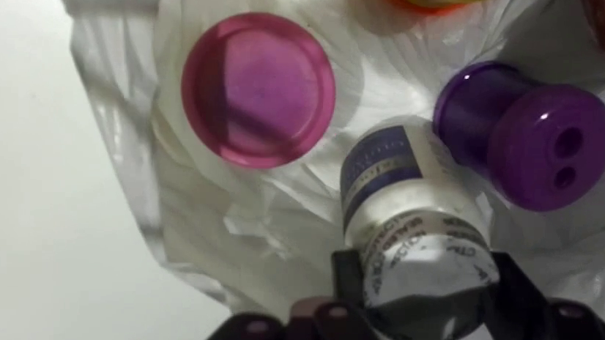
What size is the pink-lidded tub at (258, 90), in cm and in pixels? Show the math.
Physical span ≈ 5.1 cm
Edges: (258, 12), (258, 168)
Span in the image = 168 - 12 = 156 px
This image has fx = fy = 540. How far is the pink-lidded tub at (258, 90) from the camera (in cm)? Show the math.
Depth = focal length · physical span / span in the image = 540 · 5.1 / 156 = 17.7 cm
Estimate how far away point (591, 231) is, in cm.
26.7
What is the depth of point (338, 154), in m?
0.240
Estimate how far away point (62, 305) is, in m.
0.275
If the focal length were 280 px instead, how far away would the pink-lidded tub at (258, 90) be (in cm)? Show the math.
Depth = focal length · physical span / span in the image = 280 · 5.1 / 156 = 9.2 cm
